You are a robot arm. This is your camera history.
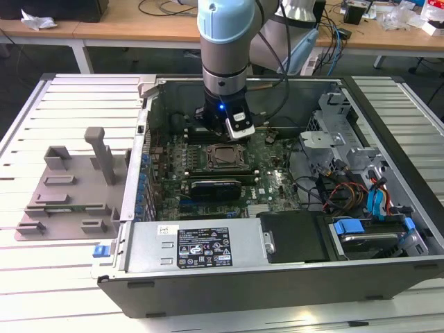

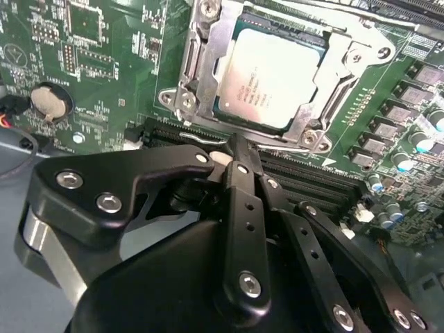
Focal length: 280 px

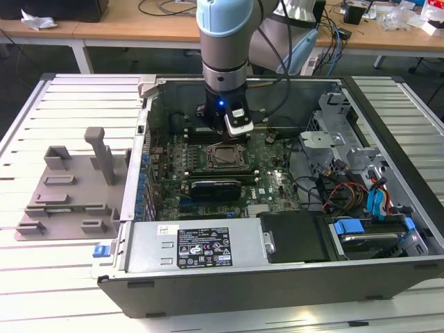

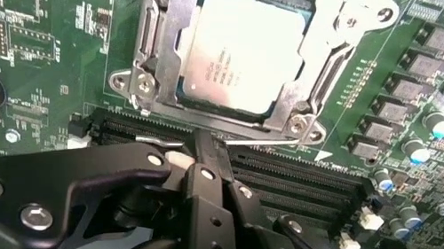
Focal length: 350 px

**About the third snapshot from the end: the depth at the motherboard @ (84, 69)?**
14.9 cm, roughly.

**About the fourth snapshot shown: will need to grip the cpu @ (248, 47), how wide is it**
Roughly 4.5 cm.

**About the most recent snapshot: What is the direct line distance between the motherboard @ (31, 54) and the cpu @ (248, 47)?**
Best guess: 9.6 cm.

